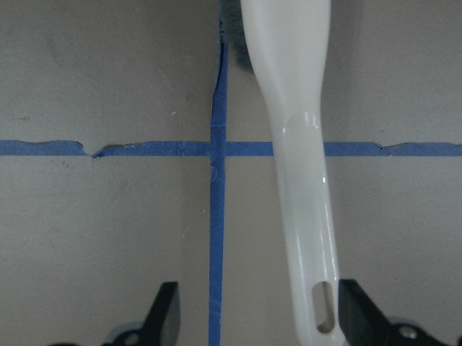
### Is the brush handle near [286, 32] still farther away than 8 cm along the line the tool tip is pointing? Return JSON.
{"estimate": false}

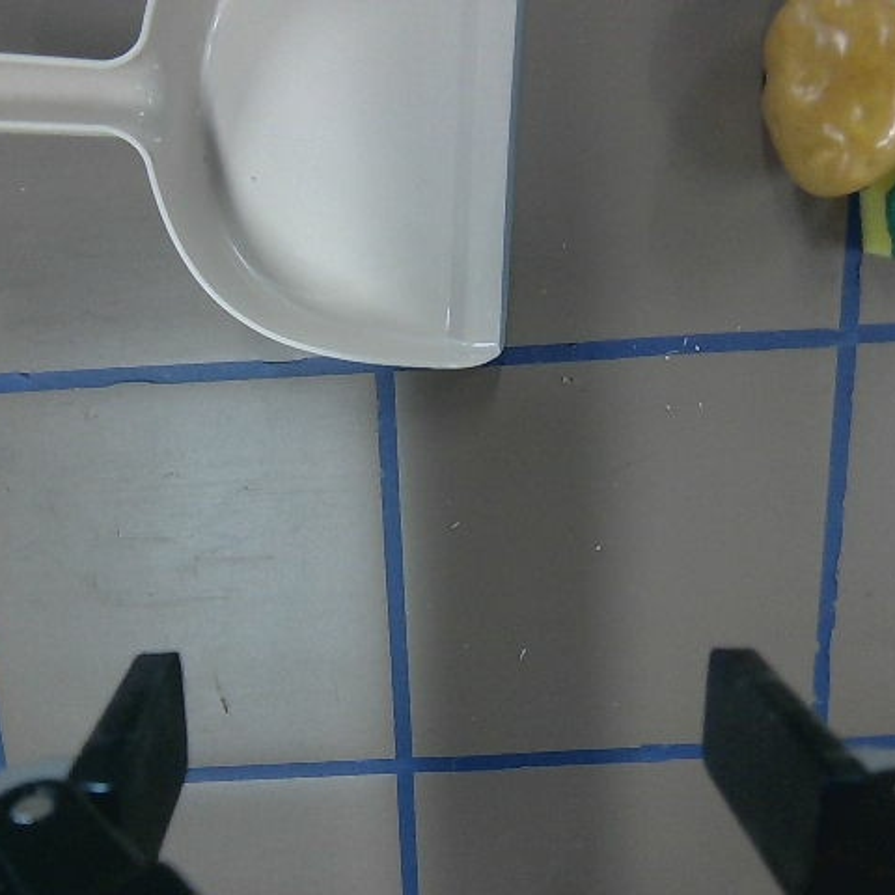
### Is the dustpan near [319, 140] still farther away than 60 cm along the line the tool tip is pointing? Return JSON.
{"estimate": false}

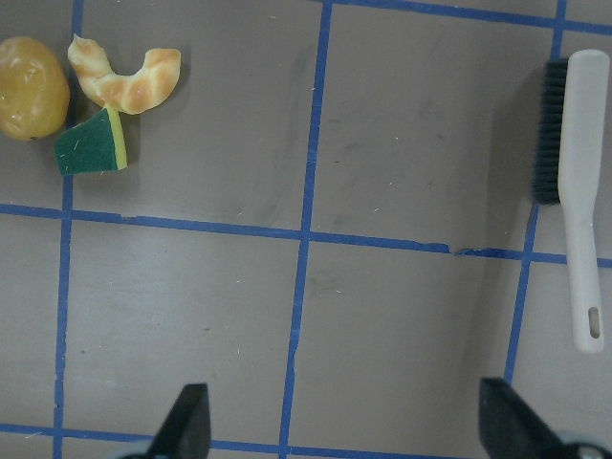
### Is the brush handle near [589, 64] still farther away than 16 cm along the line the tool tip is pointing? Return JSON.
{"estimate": true}

